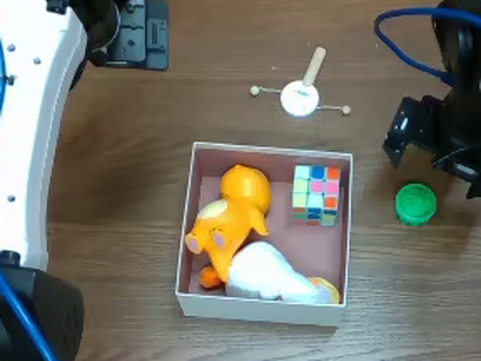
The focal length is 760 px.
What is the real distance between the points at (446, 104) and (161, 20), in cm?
30.0
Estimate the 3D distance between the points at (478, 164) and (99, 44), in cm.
41.0
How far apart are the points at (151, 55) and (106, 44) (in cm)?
6.1
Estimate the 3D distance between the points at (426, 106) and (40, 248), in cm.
48.8
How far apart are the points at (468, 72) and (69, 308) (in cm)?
40.8
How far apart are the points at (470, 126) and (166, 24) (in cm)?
32.0
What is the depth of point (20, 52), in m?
0.497
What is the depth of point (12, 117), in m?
0.490
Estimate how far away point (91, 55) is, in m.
0.686
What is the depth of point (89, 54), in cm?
67.8
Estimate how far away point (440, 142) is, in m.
0.819
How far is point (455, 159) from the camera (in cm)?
82.0
